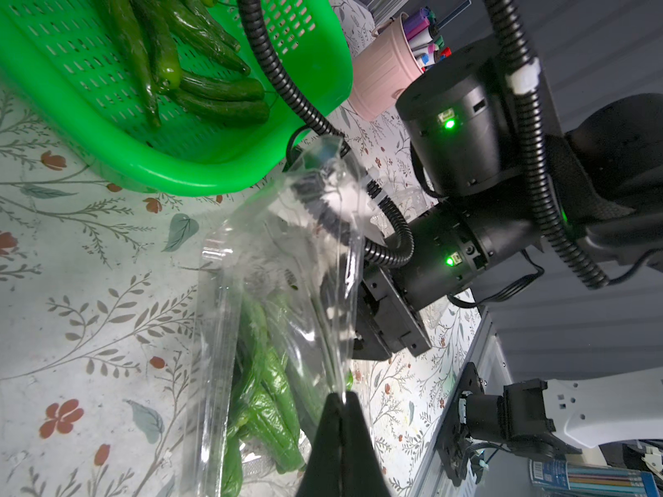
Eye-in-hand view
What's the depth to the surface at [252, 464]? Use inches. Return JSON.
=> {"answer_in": 8.2}
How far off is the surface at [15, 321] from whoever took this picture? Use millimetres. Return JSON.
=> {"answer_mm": 151}
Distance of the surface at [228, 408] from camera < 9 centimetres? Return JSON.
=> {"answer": false}
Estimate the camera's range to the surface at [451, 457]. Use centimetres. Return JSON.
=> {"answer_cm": 39.6}
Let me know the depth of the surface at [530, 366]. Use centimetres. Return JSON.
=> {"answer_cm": 66.8}
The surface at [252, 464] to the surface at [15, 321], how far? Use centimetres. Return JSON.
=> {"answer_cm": 16.6}
